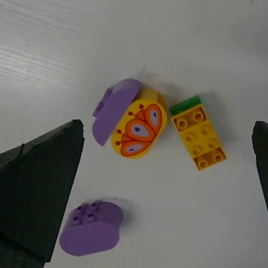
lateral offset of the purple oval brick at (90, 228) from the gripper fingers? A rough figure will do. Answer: left by 0.08 metres
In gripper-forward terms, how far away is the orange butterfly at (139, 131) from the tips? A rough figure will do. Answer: 0.06 metres
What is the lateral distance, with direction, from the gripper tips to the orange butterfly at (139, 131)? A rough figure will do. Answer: left by 0.03 metres
